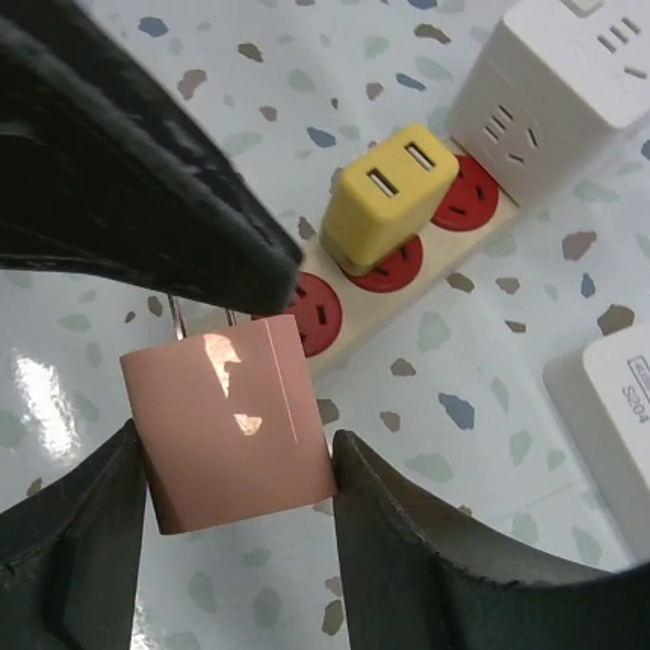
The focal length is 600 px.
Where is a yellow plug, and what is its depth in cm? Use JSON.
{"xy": [401, 189], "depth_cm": 20.0}
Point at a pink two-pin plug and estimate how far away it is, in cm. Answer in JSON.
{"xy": [232, 424], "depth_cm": 12.7}
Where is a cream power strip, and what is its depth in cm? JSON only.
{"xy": [355, 295], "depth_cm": 24.2}
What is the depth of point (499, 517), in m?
0.249
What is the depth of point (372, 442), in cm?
25.6
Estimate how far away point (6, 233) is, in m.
0.080
